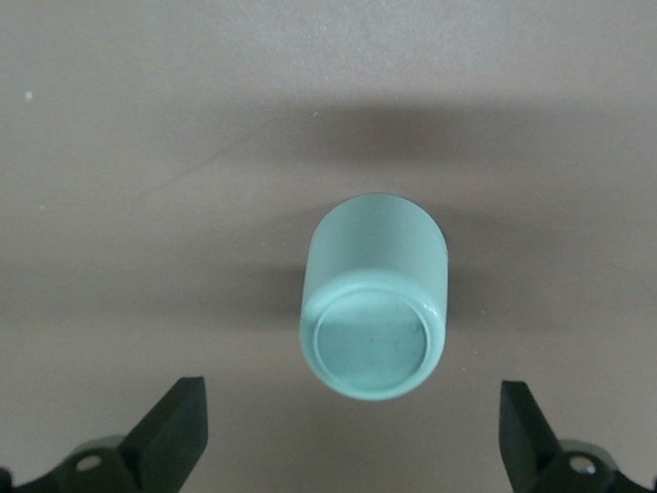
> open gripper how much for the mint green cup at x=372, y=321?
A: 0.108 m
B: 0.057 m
B
